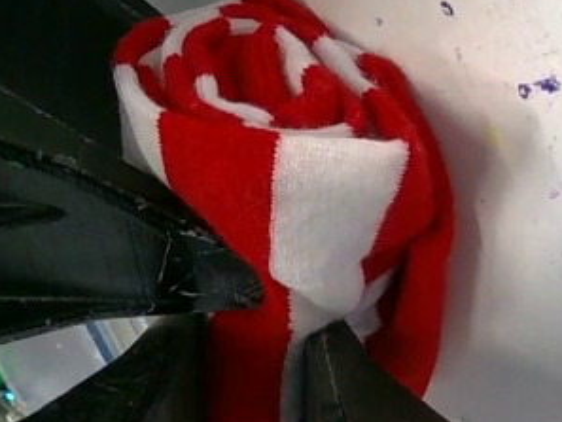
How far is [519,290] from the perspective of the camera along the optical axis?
113 mm

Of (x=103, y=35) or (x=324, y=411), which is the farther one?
(x=103, y=35)

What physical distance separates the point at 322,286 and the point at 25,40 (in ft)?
0.206

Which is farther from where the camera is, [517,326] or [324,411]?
[517,326]

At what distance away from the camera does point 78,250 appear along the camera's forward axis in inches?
4.36

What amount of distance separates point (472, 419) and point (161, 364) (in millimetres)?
66

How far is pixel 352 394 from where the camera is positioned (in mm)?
92

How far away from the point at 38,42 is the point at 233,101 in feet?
0.127

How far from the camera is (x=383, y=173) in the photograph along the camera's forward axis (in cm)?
9.4

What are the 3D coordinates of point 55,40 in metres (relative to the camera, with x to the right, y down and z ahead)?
(-0.037, -0.028, 0.121)

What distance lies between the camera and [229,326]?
0.120 m

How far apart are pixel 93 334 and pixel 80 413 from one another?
0.246m

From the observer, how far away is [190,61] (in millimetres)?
105

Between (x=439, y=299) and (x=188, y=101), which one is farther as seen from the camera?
(x=439, y=299)

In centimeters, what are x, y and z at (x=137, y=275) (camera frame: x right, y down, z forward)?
(-2.2, 1.0, 11.4)

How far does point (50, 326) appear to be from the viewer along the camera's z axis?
0.117 metres

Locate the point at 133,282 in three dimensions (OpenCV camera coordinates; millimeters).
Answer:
(-23, 11, 115)

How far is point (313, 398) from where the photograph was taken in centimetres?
10.9

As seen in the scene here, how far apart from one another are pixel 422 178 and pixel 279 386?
4.6 centimetres

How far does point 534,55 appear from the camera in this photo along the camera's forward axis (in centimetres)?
9.2
